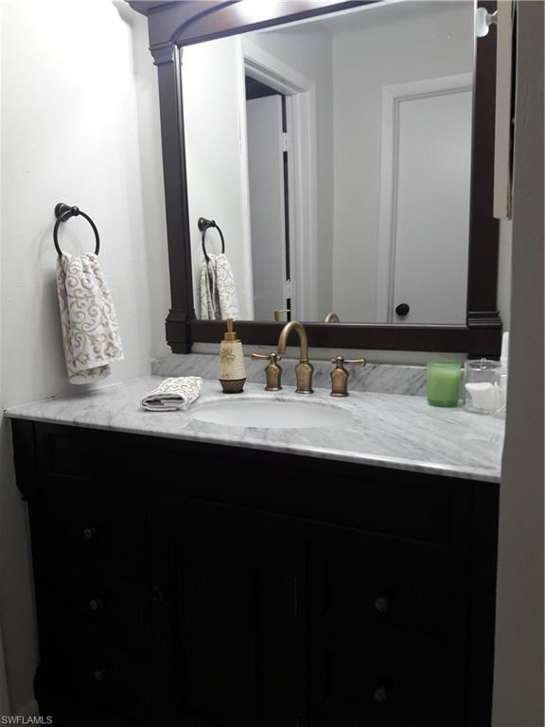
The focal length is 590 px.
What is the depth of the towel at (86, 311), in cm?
162.5
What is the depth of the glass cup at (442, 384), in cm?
150.6
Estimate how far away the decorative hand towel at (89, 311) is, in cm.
162.5
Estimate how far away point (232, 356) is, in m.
1.645
